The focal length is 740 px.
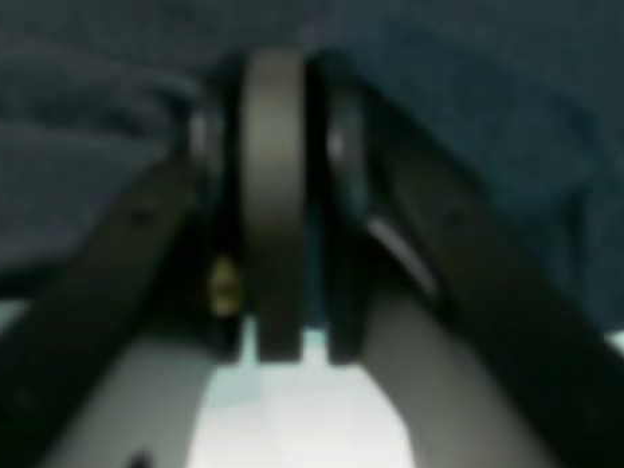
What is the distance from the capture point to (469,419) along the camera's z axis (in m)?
0.07

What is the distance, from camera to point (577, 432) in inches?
2.26

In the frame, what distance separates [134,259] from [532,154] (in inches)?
4.35

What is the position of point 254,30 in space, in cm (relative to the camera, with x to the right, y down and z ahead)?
(-1.5, -5.2, 18.1)

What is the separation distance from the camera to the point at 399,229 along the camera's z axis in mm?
82

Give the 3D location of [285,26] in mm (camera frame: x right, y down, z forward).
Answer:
(-7, -52, 180)

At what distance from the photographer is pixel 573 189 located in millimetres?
161

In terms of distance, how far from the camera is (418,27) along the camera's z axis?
17.1cm

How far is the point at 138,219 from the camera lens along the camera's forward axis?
0.09m

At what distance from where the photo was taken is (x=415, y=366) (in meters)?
0.08

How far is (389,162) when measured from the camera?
0.290ft

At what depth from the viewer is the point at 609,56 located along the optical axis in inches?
6.62

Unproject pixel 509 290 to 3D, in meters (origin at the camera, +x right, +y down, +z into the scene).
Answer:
(0.019, 0.005, 0.072)
